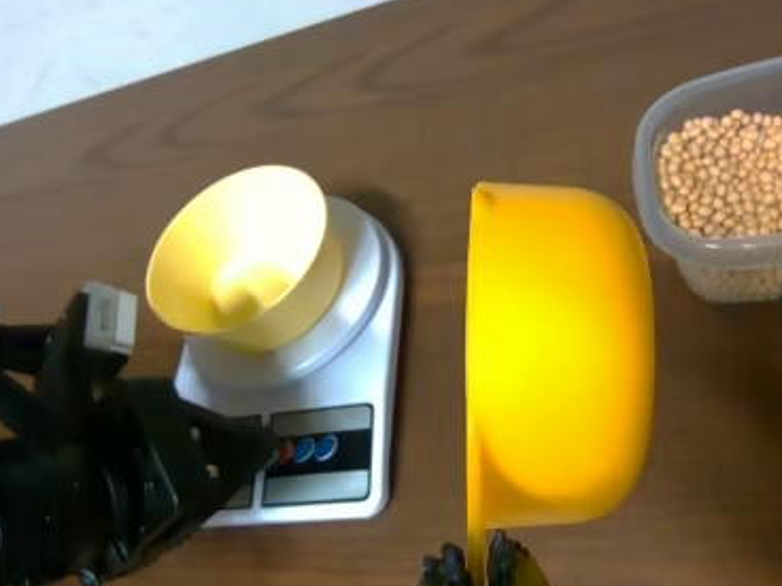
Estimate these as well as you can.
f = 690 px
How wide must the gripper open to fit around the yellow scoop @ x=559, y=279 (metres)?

0.027 m.

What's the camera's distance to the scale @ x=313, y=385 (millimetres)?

406 mm.

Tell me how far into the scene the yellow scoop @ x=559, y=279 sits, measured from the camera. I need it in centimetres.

9.9 cm.

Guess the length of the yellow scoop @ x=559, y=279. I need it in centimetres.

5.2 cm.

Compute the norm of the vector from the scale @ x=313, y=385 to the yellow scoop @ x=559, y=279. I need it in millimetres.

324 mm.

